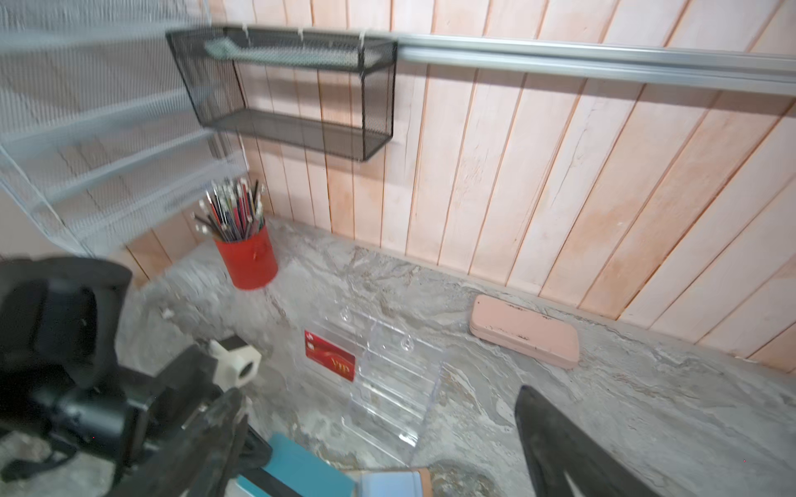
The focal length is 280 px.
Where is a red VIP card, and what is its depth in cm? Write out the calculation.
Location: (324, 353)
Edges: (305, 342), (354, 369)
Apparent span = √((354 - 305)² + (369 - 342)²) = 56 px
Real span ≈ 8.3 cm
Depth = focal length × real span / apparent span = 280 × 8.3 / 56 = 41.5 cm
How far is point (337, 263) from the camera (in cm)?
62.0
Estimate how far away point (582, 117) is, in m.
0.409
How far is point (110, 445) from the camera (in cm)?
20.3
